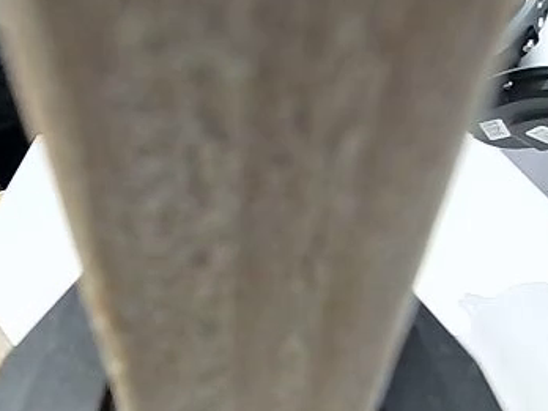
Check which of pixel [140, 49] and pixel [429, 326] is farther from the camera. Pixel [429, 326]
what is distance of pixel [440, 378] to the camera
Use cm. 6.4 cm
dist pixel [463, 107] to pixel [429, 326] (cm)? 4.1 cm
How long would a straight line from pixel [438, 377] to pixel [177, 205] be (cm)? 4.3 cm
